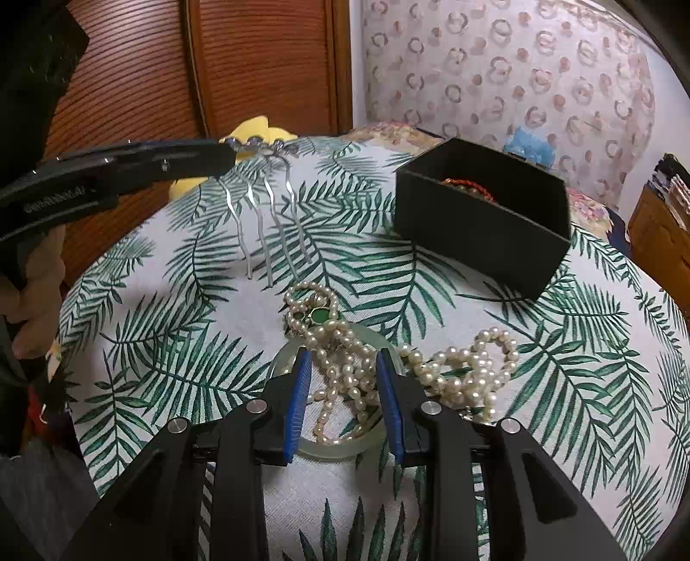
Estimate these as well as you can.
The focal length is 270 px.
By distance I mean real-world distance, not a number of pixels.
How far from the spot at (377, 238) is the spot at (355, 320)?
Close to 7.9 cm.
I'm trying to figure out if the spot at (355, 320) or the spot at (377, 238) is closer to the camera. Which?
The spot at (355, 320) is the nearer one.
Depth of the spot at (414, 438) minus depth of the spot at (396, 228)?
Just about -13.7 cm.
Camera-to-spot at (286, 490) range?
About 9.7 cm.
